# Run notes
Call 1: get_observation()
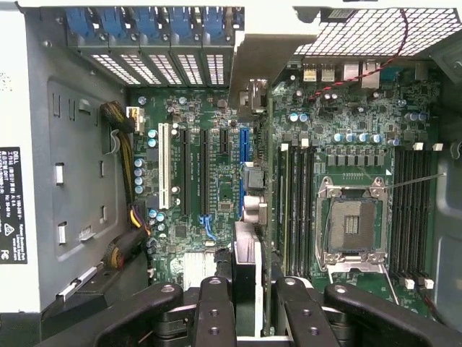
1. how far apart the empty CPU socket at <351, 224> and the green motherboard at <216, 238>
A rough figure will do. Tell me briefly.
Around 14 cm, point to point.
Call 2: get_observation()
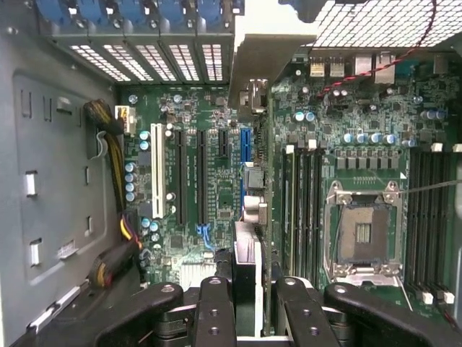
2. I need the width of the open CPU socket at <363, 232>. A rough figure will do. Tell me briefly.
Around 8 cm, I'd say.
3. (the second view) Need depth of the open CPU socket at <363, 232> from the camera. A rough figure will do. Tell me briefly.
Roughly 28 cm from the viewpoint.
